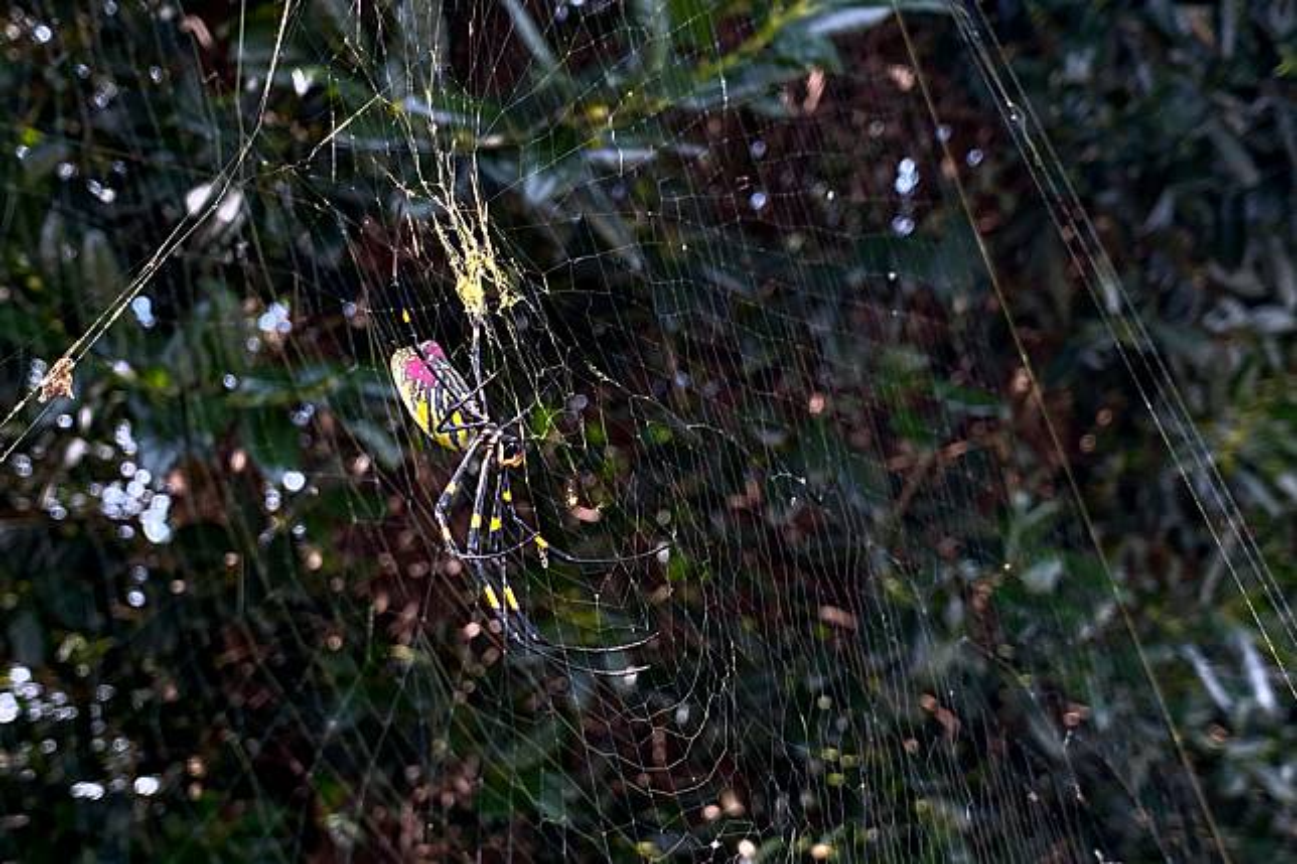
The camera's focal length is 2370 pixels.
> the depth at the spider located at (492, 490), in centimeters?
35 cm.
